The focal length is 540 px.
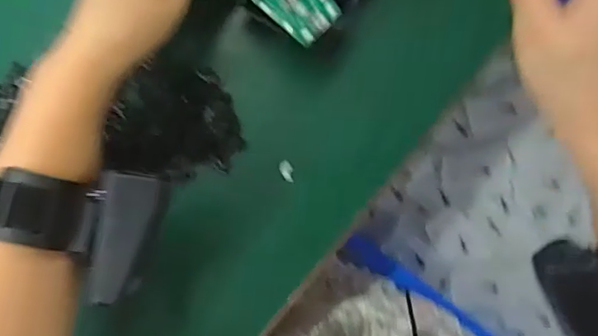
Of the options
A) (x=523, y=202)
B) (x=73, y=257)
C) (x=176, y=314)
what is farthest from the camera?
(x=523, y=202)

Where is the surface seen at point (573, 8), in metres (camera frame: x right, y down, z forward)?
(0.131, -0.078, 0.279)

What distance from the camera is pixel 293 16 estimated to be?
13.42 inches

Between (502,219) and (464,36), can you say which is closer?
(464,36)

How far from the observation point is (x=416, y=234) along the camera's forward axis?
634 millimetres

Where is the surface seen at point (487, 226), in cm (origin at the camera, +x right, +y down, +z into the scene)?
(20.5, 6.5, 63.5)

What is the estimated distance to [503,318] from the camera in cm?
63.6

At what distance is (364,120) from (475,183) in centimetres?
30.0

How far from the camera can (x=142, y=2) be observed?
0.272 m

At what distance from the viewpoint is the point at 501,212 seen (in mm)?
635

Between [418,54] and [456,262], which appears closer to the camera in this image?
[418,54]

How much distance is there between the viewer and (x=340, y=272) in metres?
0.519

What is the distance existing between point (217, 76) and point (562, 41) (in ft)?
0.674

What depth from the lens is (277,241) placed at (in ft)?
1.199

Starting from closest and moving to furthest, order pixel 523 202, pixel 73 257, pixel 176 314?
pixel 73 257
pixel 176 314
pixel 523 202

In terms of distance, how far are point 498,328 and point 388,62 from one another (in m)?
0.390

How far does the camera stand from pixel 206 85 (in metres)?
0.369

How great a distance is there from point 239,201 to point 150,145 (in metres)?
0.072

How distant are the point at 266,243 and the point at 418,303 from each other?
0.190m

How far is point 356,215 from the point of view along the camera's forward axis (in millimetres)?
369

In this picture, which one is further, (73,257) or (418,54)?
(418,54)

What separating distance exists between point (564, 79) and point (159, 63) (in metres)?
0.242

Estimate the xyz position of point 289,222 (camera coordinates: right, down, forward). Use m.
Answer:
(-0.008, 0.037, 0.367)
